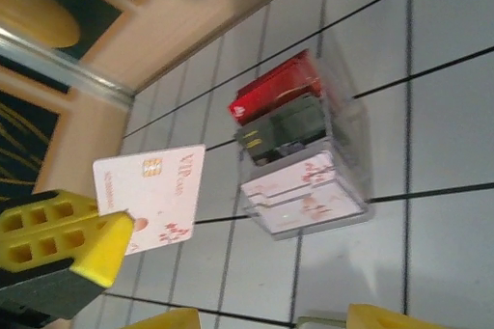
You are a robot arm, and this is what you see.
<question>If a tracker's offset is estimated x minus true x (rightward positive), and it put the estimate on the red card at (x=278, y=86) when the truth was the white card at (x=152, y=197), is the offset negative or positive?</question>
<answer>positive</answer>
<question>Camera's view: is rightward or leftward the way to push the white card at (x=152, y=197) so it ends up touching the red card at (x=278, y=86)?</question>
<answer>rightward</answer>
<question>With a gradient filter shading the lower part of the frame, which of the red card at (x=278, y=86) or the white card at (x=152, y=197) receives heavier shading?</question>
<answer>the white card</answer>
